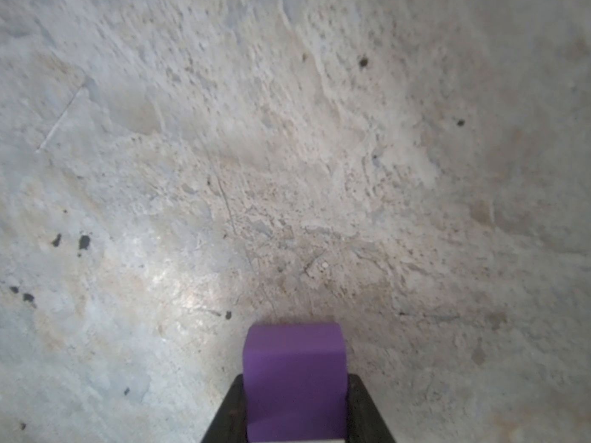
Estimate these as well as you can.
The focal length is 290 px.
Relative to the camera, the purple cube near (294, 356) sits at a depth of 83mm.
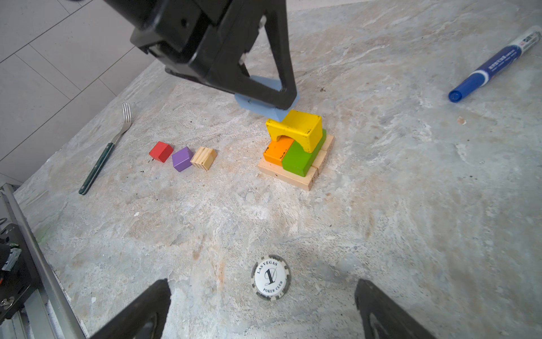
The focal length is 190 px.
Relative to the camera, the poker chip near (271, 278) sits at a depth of 192mm.
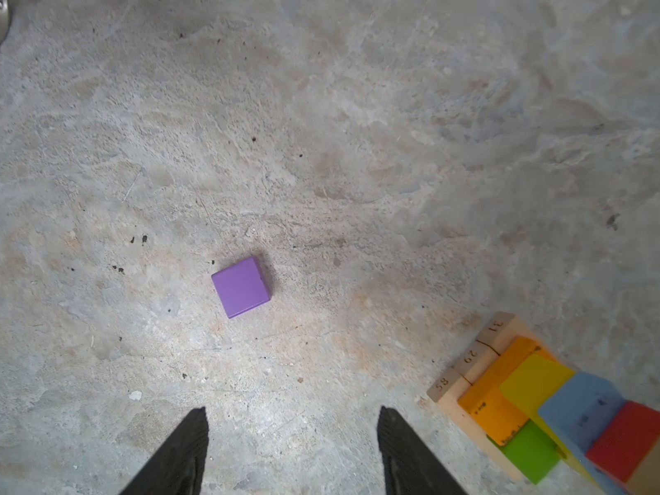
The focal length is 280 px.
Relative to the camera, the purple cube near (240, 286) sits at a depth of 179mm.
